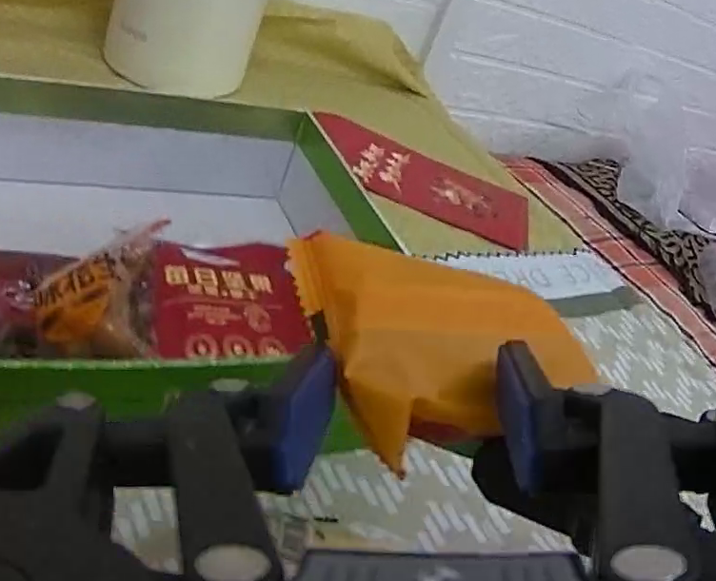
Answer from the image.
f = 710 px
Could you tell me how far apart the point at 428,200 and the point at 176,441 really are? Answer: 18.7 in
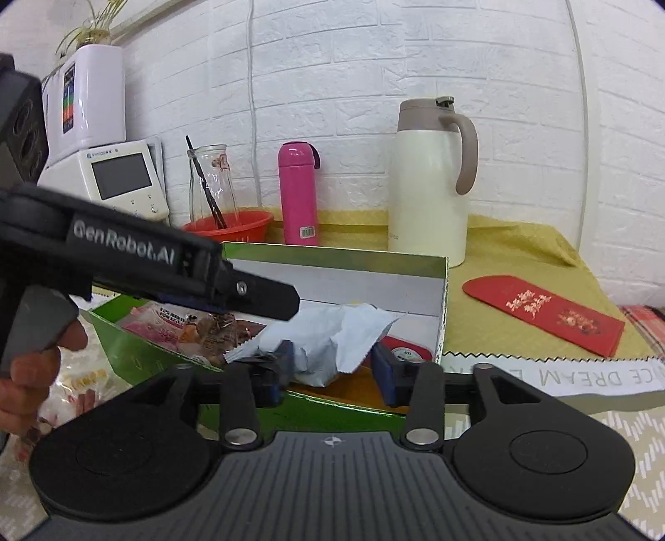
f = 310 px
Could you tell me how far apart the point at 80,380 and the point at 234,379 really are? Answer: 9.6 in
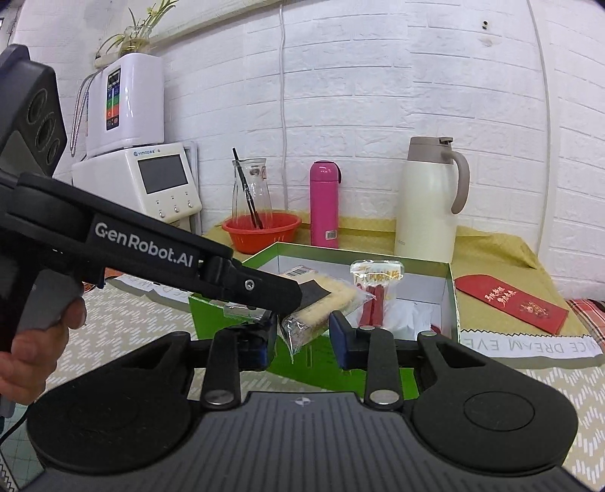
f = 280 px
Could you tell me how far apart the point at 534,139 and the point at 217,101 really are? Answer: 33.0 in
